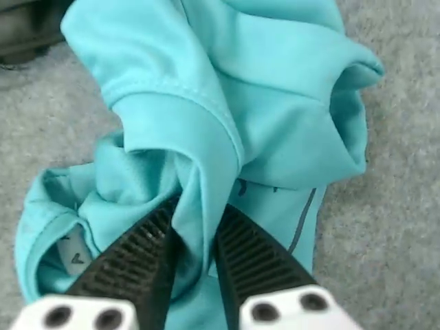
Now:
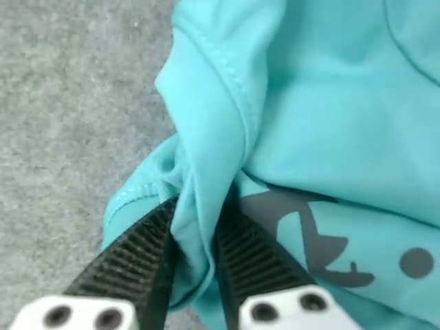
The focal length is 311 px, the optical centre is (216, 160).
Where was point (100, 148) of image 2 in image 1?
out of view
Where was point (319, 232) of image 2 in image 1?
hidden
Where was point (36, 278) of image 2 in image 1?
out of view
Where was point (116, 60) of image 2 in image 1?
out of view
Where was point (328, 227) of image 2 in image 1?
hidden
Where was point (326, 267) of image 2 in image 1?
hidden
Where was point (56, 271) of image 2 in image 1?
out of view
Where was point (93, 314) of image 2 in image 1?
on the gripper
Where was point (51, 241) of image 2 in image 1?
out of view
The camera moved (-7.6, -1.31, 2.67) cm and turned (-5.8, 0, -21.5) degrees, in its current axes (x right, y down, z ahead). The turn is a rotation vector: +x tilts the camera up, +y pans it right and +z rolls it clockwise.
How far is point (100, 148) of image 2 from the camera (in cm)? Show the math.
Match in image 1: out of view, so can't triangulate
Depth ≈ 12.4 cm
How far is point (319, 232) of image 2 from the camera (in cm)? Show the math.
Match in image 1: hidden, so can't triangulate
Depth ≈ 11.4 cm
